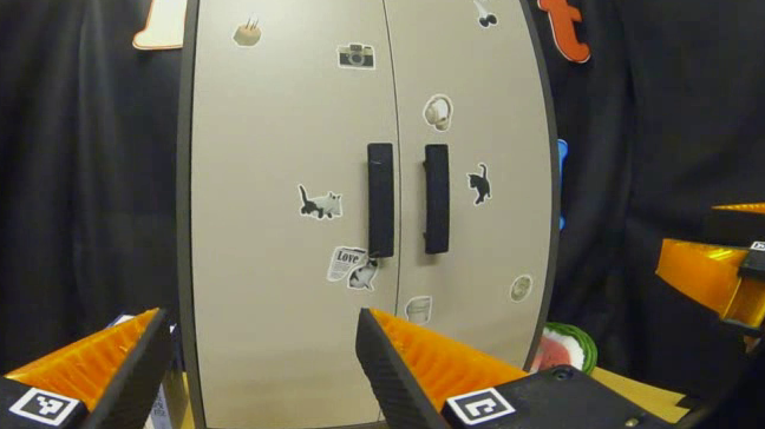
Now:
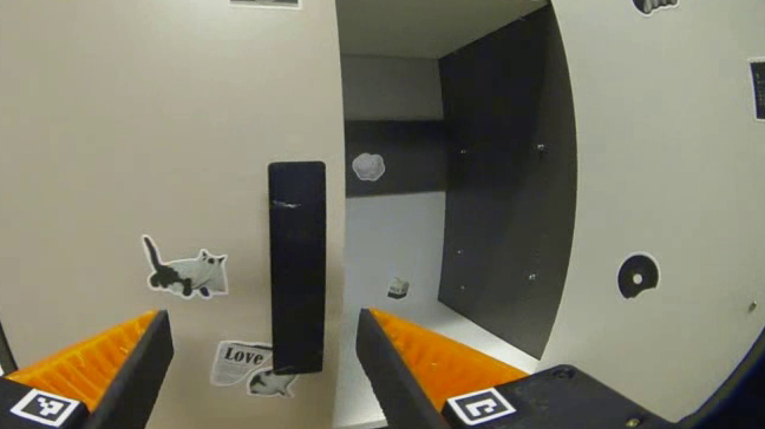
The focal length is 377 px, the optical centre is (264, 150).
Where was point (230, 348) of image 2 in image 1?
[340, 251]
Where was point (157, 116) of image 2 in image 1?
[306, 123]
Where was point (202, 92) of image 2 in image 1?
[329, 112]
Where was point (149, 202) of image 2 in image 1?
[302, 167]
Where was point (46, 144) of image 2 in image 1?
[242, 136]
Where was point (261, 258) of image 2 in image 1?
[361, 205]
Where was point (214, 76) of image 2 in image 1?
[334, 103]
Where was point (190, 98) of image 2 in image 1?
[323, 114]
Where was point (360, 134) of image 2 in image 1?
hidden
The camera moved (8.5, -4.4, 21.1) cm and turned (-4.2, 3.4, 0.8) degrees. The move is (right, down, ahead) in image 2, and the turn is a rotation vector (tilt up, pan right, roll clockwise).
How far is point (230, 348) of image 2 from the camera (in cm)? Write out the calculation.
In image 1: (340, 251)
Lens distortion: too large to triangulate
Estimated depth ~ 21.4 cm
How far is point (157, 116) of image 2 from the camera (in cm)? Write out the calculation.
In image 1: (306, 123)
Lens distortion: small
Without the rotation = (306, 123) rotated by (4.2, -3.4, -0.8) degrees = (283, 95)
Parallax in x = 283 - 157 = 126 px
Pixels from centre = 283 - 264 = 19 px
Depth = (focal length * move right - pixels from centre * move ahead) / parallax = (377 * 8.5 - 19 * 21.1) / 126 = (3204.5 - 400.9) / 126 = 2803.6 / 126 = 22.3 cm
